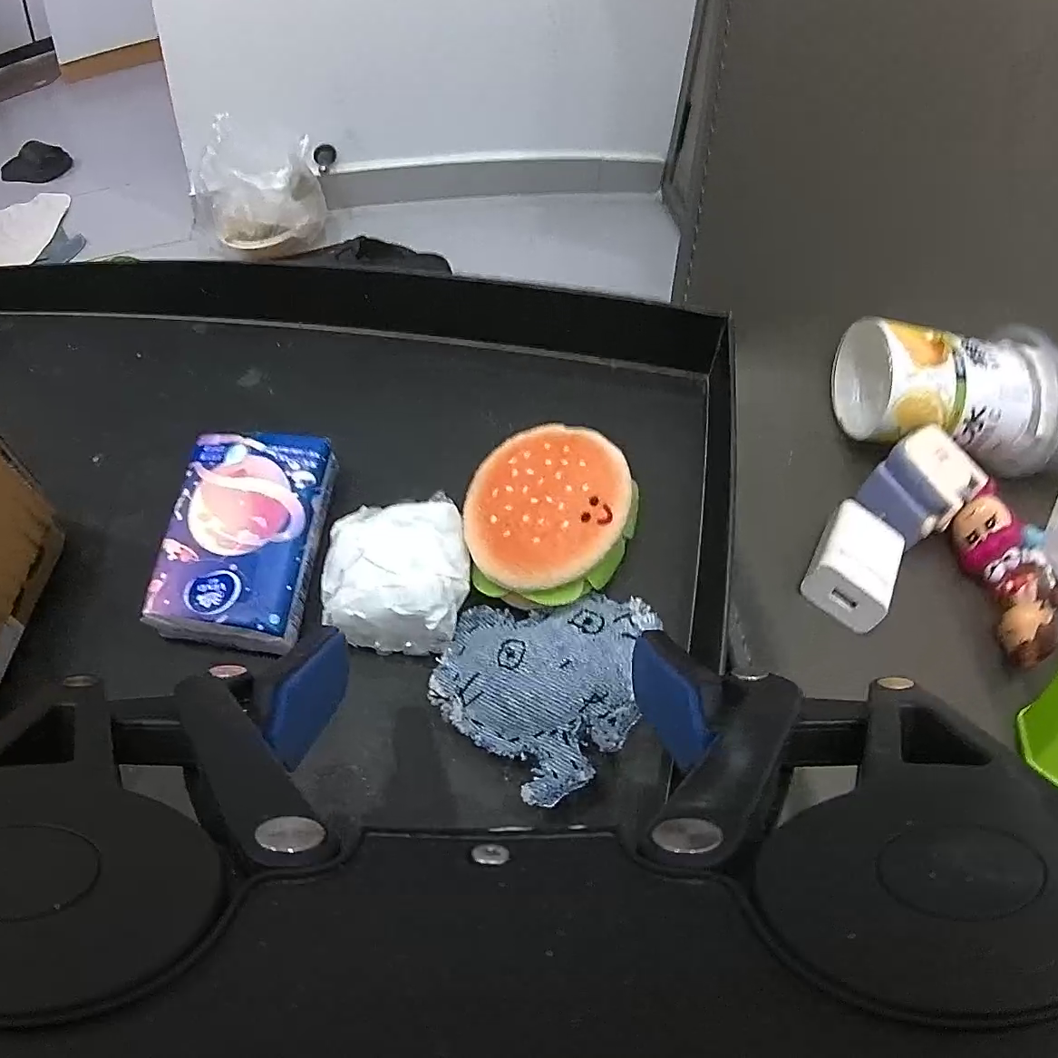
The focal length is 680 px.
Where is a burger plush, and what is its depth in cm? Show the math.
Location: (549, 514)
Endpoints: (463, 514), (637, 514)
Size in pixels = 637 - 463 = 174 px
True size ≈ 5.2 cm
Distance from the camera = focal length × true size / size in pixels = 680 × 5.2 / 174 = 20.3 cm
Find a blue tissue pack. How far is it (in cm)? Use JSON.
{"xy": [241, 537], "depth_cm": 20.7}
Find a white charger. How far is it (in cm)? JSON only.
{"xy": [858, 578], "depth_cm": 23.9}
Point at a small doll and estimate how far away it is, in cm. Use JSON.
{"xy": [1012, 574], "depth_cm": 24.9}
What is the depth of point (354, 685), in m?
0.20
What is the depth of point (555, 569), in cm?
18.7
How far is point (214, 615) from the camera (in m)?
0.19
